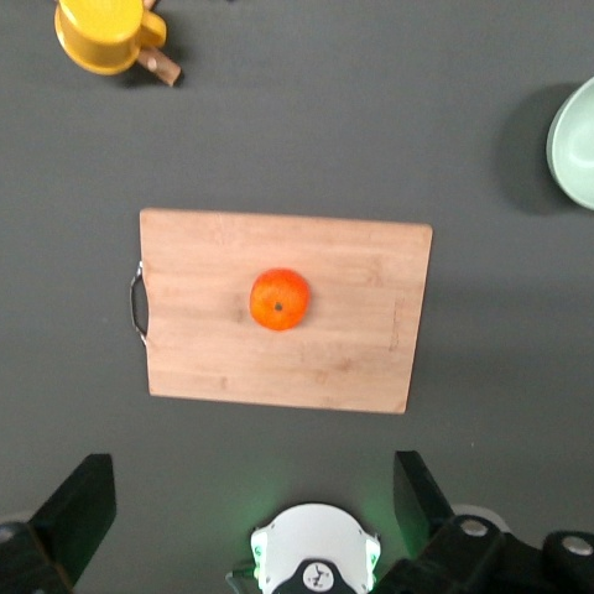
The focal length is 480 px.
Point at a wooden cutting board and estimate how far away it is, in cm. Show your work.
Pixel: (347, 359)
Opposite edges: (149, 302), (418, 319)
Size in the image = √((418 - 149)² + (319 - 302)²) = 270 px
Physical size ≈ 32.3 cm
Distance from the camera = focal length · physical size / size in the image = 480 · 32.3 / 270 = 57.4 cm
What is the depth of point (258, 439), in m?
0.65
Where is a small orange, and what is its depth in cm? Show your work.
Pixel: (280, 290)
Opposite edges: (272, 328), (286, 269)
Size in the image = √((286 - 272)² + (328 - 269)²) = 61 px
Physical size ≈ 6.8 cm
Distance from the camera = focal length · physical size / size in the image = 480 · 6.8 / 61 = 53.5 cm
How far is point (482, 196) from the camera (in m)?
0.53
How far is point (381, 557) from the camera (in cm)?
70.0
